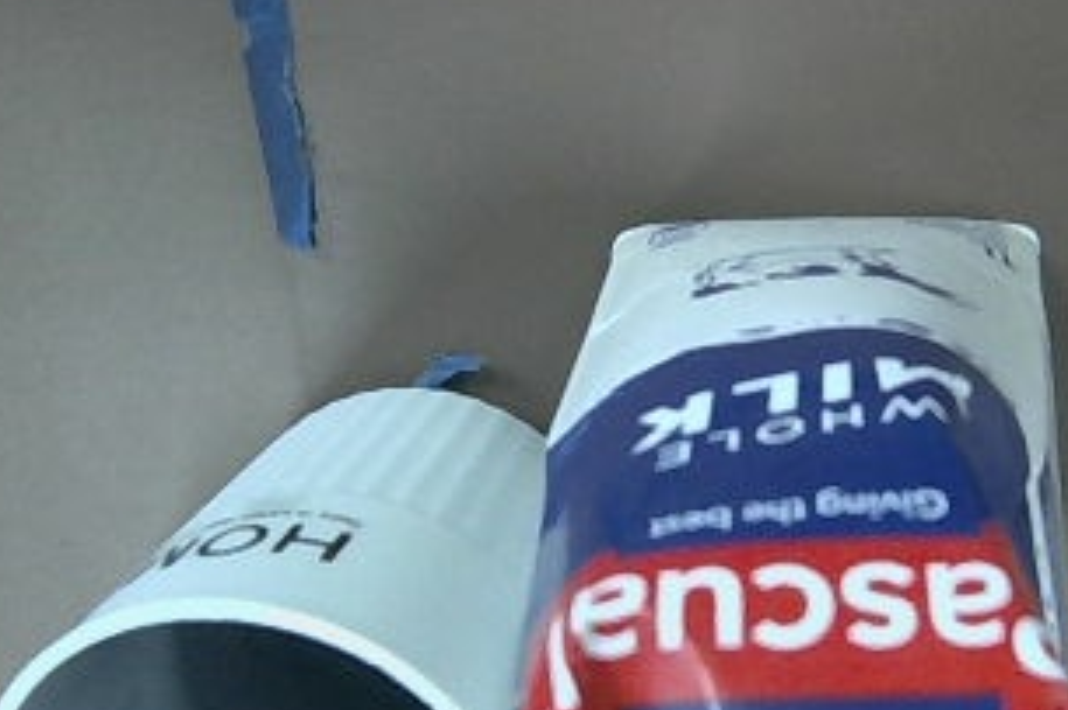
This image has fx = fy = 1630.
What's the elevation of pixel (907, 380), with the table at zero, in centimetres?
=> 11.2 cm
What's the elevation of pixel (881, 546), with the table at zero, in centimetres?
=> 14.7 cm
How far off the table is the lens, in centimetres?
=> 28.9 cm
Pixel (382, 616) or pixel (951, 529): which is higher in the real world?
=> pixel (951, 529)
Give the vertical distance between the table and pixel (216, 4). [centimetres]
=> 0.0 cm
